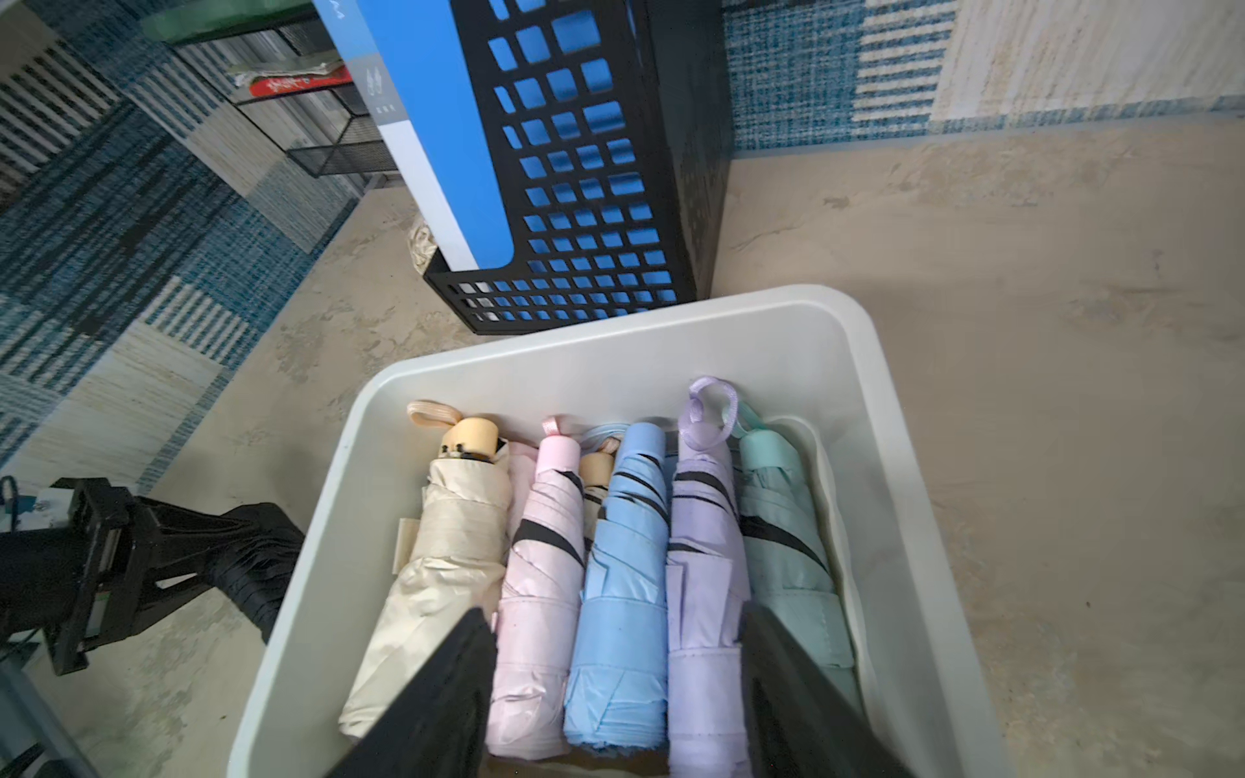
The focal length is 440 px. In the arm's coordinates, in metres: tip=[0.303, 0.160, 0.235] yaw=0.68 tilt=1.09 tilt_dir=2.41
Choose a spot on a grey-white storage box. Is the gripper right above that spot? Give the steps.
Grey-white storage box: at (606, 331)
Spot straight below the gripper: (698, 671)
Offset right in the image ≈ -0.027 m
Offset up in the image ≈ 0.144 m
Image right, in the arm's axes = (cos(yaw), sin(yaw)) = (cos(0.68), sin(0.68)) = (0.778, 0.629)
Image up, in the arm's axes = (-sin(yaw), cos(yaw)) = (-0.629, 0.778)
Move = offset right * image right + offset up * image up = -0.027 * (0.778, 0.629) + 0.144 * (-0.629, 0.778) = (-0.112, 0.095) m
New position = tip + move = (0.303, 0.160) + (-0.112, 0.095) = (0.191, 0.255) m
Length of the move = sqrt((-0.112)^2 + 0.095^2) = 0.147 m
Lined up (within 0.02 m)? 0.147 >= 0.02, so no
